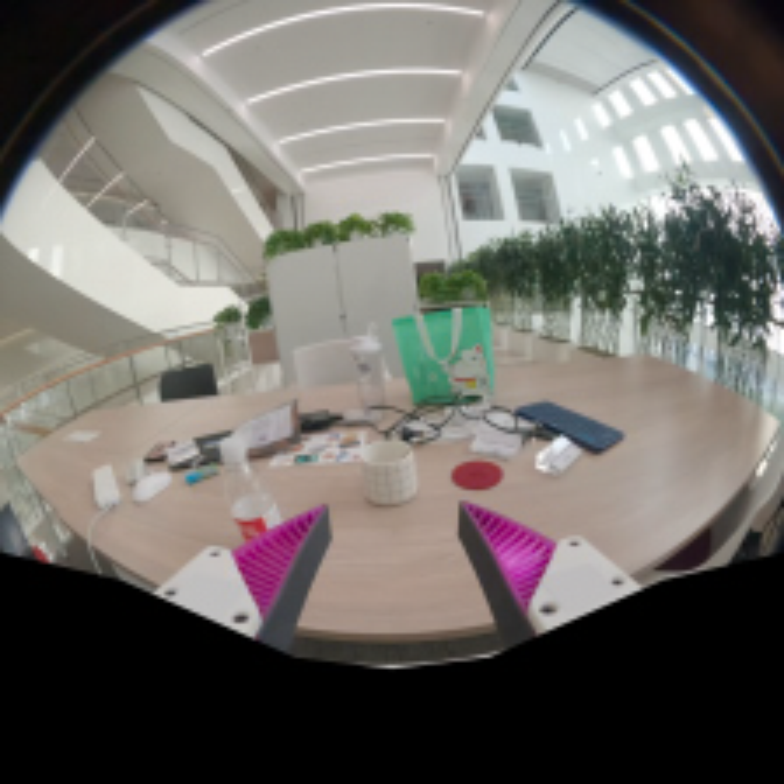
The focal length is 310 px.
**Question:** To approach the white cup from the side away from the white cap seen at <232, 449>, do I come in from the left or right, in the camera view? Format: JSON
**Answer:** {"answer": "right"}

**Question:** Which direction, right or left as seen by the camera, moves the white cup horizontally farther from the white cap seen at <232, 449>? Format: JSON
**Answer:** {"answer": "right"}

